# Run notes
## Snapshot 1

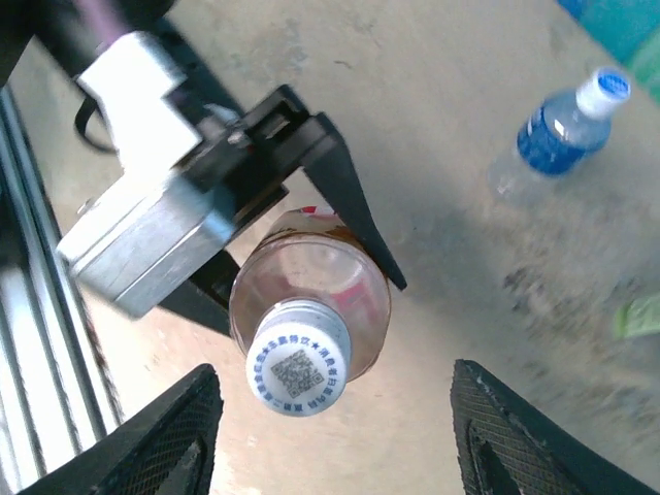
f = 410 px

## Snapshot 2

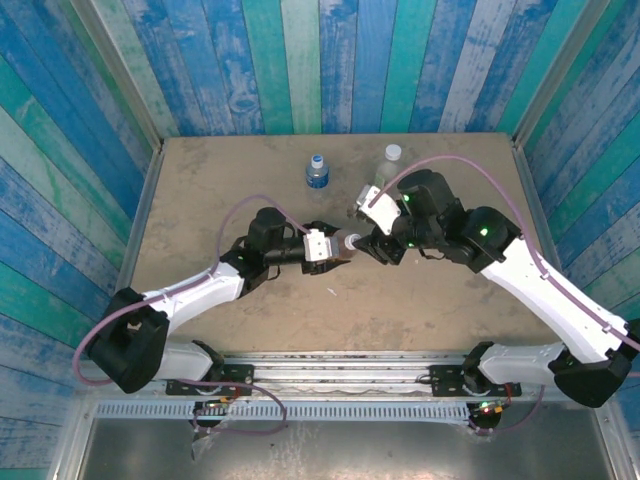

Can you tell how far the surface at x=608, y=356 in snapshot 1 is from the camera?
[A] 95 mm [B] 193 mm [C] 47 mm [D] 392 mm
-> D
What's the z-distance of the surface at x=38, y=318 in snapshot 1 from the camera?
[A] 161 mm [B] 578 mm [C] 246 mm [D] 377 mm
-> D
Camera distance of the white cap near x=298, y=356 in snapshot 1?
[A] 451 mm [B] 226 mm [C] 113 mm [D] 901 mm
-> C
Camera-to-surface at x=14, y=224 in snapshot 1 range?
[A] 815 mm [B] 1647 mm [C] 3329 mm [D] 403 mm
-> D
